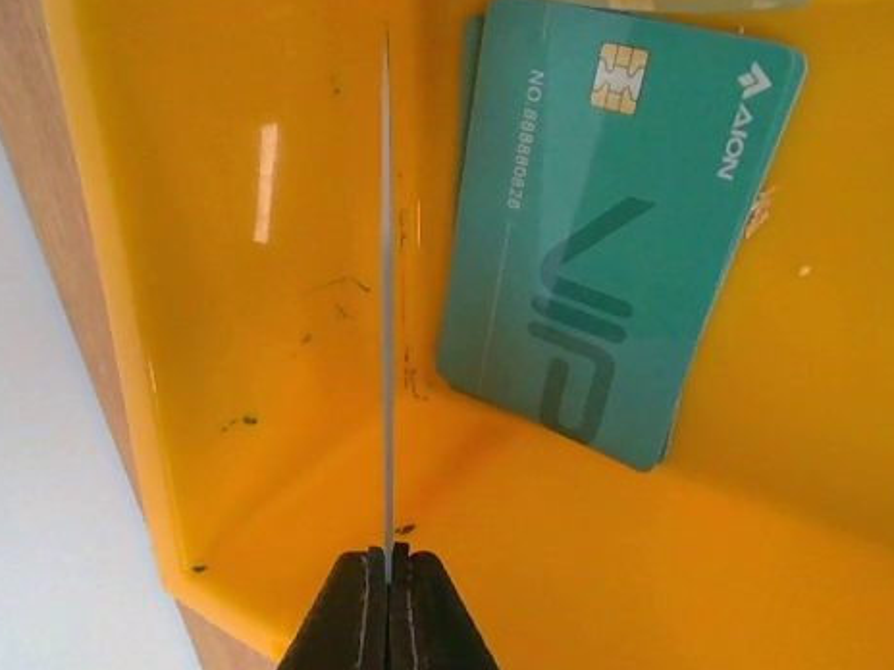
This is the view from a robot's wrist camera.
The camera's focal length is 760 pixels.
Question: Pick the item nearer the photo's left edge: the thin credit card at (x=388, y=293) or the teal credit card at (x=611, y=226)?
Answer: The thin credit card.

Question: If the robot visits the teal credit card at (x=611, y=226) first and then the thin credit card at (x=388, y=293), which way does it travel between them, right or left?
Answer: Left.

